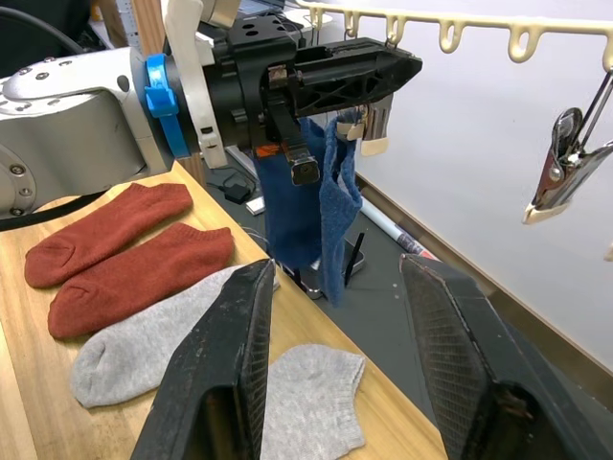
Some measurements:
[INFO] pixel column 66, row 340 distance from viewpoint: 12.8 inches
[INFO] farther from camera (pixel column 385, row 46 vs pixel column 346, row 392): pixel column 346, row 392
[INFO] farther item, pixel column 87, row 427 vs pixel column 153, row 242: pixel column 153, row 242
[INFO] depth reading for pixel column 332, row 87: 7.3 inches
